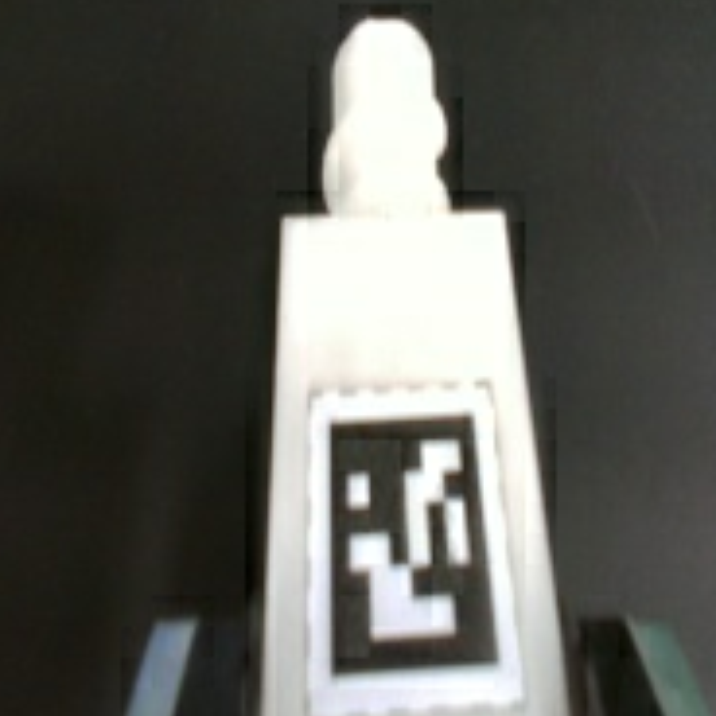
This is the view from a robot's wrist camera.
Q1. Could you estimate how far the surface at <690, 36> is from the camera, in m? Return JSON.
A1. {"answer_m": 0.166}

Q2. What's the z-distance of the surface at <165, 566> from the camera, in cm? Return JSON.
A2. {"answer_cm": 11.2}

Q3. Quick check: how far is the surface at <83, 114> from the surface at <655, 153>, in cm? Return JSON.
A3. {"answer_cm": 14.1}

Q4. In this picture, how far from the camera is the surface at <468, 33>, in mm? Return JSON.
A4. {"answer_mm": 166}

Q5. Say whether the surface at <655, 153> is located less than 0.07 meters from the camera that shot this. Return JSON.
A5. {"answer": false}

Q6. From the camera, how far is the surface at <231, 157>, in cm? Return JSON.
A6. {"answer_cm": 14.9}

